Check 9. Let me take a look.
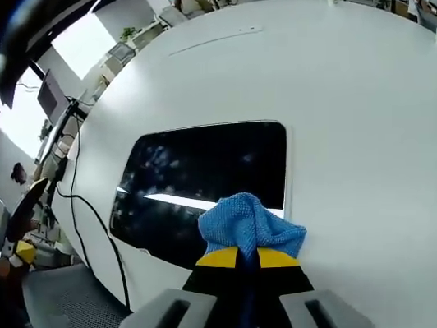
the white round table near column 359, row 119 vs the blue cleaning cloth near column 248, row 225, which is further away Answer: The white round table
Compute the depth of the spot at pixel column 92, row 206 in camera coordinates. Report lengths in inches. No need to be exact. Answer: 10 in
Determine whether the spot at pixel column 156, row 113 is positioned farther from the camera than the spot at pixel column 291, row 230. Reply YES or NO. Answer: YES
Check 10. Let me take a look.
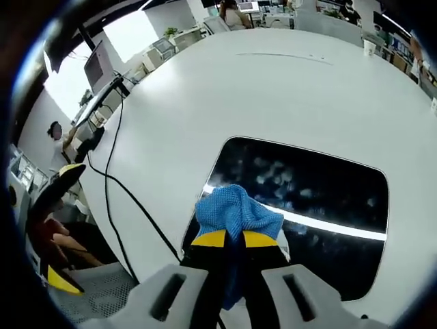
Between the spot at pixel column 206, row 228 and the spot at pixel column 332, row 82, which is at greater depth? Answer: The spot at pixel column 332, row 82
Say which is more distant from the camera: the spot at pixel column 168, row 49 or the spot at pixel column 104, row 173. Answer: The spot at pixel column 168, row 49
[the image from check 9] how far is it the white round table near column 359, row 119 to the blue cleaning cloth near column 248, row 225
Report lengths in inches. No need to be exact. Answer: 6 in
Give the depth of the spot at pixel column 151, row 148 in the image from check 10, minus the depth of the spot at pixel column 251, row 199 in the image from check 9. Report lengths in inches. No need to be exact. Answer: 4 in
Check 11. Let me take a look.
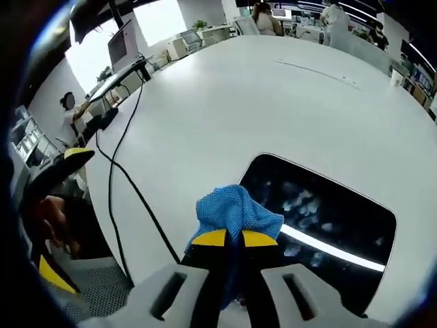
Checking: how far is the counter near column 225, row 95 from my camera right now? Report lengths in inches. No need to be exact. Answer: 10 in
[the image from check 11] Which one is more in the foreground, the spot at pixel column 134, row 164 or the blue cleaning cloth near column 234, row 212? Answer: The blue cleaning cloth near column 234, row 212
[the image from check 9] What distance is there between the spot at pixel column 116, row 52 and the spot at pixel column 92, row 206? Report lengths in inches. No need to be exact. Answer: 131 in
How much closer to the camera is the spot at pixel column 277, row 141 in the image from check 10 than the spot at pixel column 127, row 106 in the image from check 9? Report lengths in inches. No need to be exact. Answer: 8 in
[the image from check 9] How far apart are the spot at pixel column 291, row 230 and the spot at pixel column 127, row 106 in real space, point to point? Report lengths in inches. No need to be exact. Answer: 17 in
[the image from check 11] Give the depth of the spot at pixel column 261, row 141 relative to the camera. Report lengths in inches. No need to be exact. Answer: 7 in
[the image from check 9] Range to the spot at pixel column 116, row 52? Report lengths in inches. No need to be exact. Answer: 89 in
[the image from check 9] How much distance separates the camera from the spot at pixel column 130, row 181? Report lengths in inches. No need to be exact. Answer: 9 in
